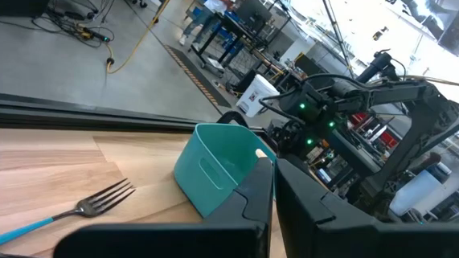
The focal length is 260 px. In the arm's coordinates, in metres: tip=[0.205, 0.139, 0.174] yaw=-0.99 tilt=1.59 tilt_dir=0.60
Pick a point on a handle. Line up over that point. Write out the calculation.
Handle: at (5, 238)
Spot straight below the gripper: below the image
Gap right in the image: about -0.090 m
Gap up in the image: about 0.052 m
Image right, in the arm's axes = (cos(yaw), sin(yaw)) = (cos(-0.99), sin(-0.99)) = (0.549, -0.836)
Image up, in the arm's axes = (-sin(yaw), cos(yaw)) = (0.836, 0.549)
Move = gap right * image right + gap up * image up = -0.090 * (0.549, -0.836) + 0.052 * (0.836, 0.549) = (-0.006, 0.104) m
Target = tip + move = (0.205, 0.139) + (-0.006, 0.104) = (0.199, 0.243) m
Distance to move = sqrt((-0.006)^2 + 0.104^2) = 0.104 m
Lined up to begin with (within 0.02 m)? 0.104 >= 0.02, so no
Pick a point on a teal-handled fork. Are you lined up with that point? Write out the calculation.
Teal-handled fork: at (98, 202)
Spot straight below the gripper: below the image
Gap right in the image: about -0.059 m
Gap up in the image: about 0.121 m
Image right, in the arm's axes = (cos(yaw), sin(yaw)) = (cos(-0.99), sin(-0.99)) = (0.549, -0.836)
Image up, in the arm's axes = (-sin(yaw), cos(yaw)) = (0.836, 0.549)
Move = gap right * image right + gap up * image up = -0.059 * (0.549, -0.836) + 0.121 * (0.836, 0.549) = (0.069, 0.116) m
Target = tip + move = (0.205, 0.139) + (0.069, 0.116) = (0.274, 0.255) m
Distance to move = sqrt(0.069^2 + 0.116^2) = 0.135 m
Lined up (within 0.02 m)? 0.135 >= 0.02, so no
